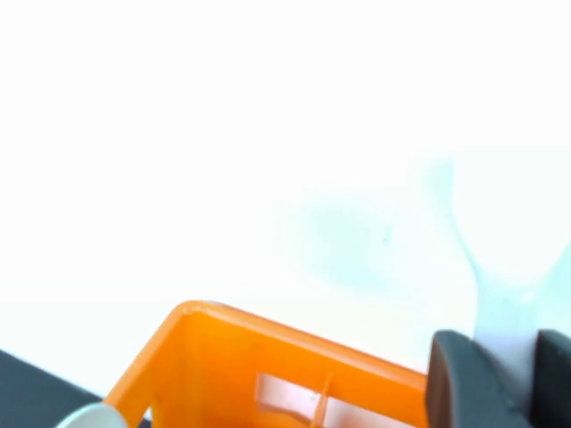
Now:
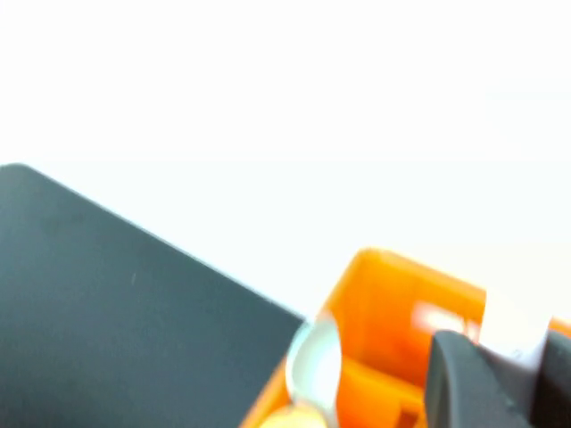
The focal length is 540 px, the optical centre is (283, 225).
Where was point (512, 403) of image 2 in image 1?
on the gripper
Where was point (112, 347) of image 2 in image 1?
out of view
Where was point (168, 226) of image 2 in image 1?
out of view
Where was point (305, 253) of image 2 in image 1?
[132, 316]
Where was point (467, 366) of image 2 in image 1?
on the gripper
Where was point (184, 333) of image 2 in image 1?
out of view
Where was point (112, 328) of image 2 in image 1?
out of view
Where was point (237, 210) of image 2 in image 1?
[41, 267]
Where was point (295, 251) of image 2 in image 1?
[119, 315]
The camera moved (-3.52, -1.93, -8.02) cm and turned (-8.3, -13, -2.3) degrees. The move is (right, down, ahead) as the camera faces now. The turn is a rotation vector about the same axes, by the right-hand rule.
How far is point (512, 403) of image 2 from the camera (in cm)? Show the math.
Same point in image 1: it moves with the camera, so can't triangulate
Depth by eye ≈ 8.8 cm
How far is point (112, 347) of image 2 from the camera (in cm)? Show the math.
Same point in image 1: out of view, so can't triangulate
Depth by eye ≈ 42.3 cm
